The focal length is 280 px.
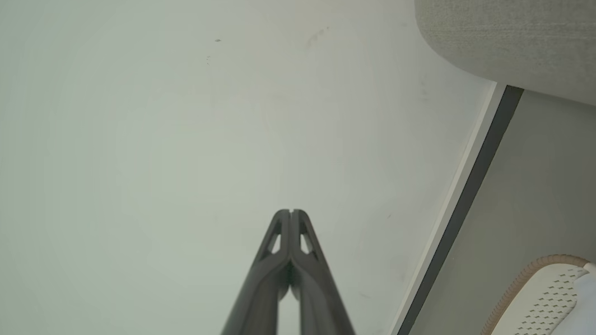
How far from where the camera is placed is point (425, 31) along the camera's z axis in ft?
1.181

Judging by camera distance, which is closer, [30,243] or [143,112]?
[143,112]

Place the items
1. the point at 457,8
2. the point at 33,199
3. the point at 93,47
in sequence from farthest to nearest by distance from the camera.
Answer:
1. the point at 33,199
2. the point at 93,47
3. the point at 457,8

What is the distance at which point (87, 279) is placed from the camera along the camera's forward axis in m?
0.653

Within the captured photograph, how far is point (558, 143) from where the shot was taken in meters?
0.477

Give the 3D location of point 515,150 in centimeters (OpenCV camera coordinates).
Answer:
(44.7, -3.6, 56.5)

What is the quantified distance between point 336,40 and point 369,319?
2.552ft

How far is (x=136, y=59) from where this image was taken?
1.597 feet

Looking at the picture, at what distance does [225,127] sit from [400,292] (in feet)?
2.193

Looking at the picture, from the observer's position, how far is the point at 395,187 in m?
0.633

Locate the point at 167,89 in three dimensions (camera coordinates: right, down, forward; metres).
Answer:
(-0.238, -0.141, 0.510)

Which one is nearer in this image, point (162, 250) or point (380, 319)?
point (162, 250)

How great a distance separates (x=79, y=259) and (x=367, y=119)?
2.464 feet

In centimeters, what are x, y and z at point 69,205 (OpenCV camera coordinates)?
(-50.3, 8.1, 57.3)

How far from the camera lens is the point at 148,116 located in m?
0.524

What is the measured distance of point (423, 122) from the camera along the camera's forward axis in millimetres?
578

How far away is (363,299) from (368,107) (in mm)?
551

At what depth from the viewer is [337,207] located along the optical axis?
63.9 cm

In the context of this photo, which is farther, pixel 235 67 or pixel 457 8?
pixel 235 67

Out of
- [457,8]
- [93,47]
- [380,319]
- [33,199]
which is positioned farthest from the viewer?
[380,319]

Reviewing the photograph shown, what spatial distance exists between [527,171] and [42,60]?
91.4 centimetres

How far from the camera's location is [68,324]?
707 millimetres

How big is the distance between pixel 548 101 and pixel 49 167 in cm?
98.0
